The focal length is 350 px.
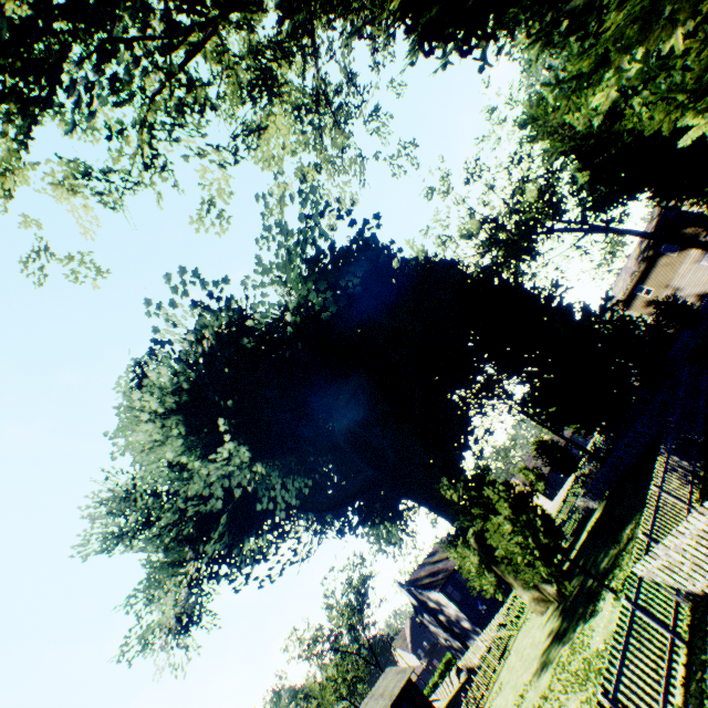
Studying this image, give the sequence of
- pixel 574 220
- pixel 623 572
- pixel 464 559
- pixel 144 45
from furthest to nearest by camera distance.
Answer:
1. pixel 574 220
2. pixel 464 559
3. pixel 623 572
4. pixel 144 45

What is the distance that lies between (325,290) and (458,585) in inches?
1858

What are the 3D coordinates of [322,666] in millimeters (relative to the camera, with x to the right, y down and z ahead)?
(-4598, 45575, 51625)

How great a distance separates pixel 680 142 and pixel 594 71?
3285mm

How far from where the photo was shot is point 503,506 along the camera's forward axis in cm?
1479

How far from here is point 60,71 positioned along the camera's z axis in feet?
16.0

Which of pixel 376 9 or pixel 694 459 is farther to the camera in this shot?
pixel 694 459

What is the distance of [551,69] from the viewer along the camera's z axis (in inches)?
1437

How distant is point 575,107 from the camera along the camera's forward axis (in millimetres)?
9680

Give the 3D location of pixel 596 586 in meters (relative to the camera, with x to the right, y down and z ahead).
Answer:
(11.74, 11.25, 17.11)

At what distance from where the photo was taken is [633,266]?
44.1 m

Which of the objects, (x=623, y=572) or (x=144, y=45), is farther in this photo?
(x=623, y=572)

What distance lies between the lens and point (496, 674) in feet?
82.5

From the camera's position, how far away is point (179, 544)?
2730cm

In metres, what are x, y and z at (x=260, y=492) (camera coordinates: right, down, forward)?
(-4.97, 7.38, 18.83)

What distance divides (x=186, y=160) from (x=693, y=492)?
57.8 feet

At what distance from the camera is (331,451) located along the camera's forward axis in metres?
31.8

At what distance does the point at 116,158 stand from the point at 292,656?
2454 inches

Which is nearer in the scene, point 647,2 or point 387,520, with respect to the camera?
point 647,2

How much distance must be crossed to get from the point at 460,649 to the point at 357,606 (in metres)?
17.7

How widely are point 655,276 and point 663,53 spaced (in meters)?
40.8

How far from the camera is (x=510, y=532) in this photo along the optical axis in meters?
15.7

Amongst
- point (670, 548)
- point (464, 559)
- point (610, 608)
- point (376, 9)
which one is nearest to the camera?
point (670, 548)
